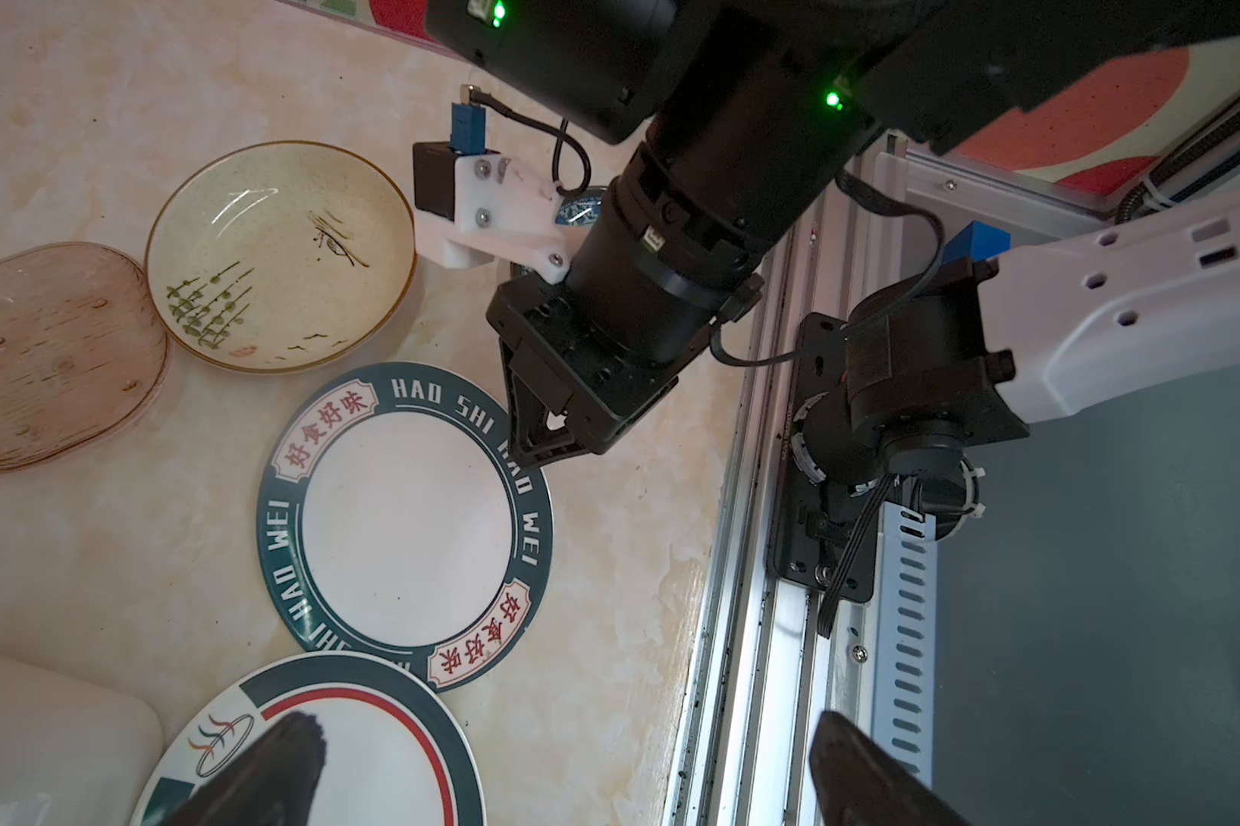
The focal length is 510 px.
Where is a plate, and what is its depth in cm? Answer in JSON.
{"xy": [404, 522], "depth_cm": 33.2}
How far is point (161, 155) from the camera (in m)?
0.404
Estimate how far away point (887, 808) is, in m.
0.072
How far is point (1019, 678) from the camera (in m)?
0.335
